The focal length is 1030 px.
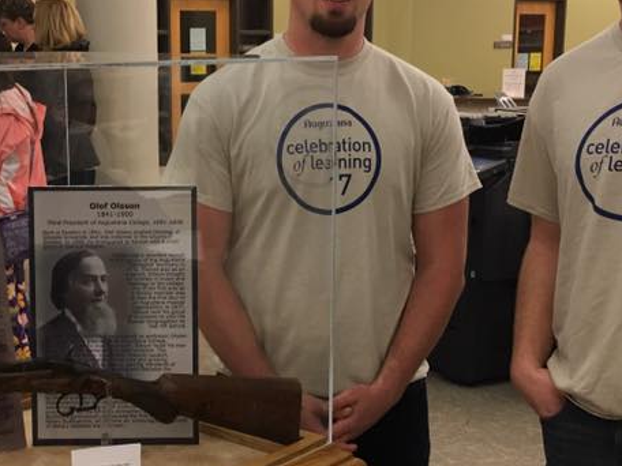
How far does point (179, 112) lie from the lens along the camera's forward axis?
1253mm

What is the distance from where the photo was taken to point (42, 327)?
3.70 feet

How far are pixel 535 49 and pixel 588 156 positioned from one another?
1406 centimetres

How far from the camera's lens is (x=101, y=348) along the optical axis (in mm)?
1160

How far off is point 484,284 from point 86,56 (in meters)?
3.20

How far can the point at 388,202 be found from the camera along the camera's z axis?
1.67 m

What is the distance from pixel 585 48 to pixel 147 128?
0.75 metres

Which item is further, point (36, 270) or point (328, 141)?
point (328, 141)

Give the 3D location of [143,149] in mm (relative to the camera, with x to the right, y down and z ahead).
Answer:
(-197, -98, 1203)

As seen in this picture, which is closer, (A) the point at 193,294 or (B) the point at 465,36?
(A) the point at 193,294

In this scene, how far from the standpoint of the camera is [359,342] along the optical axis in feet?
5.49

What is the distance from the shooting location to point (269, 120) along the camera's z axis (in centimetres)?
151

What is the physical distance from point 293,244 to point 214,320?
0.27 m

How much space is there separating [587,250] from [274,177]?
0.48m

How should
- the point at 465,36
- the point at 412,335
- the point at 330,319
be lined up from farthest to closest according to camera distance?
the point at 465,36 → the point at 412,335 → the point at 330,319

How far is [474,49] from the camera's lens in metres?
14.2

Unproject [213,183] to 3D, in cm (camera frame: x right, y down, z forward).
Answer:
(-14, -7, 148)

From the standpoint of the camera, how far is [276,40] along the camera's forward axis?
1.72 m

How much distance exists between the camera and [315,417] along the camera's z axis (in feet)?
4.87

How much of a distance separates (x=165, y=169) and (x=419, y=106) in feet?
2.02

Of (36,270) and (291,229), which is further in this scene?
(291,229)

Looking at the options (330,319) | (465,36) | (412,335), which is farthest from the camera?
(465,36)

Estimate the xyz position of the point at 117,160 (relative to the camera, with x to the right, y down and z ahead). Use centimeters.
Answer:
(-22, -8, 117)
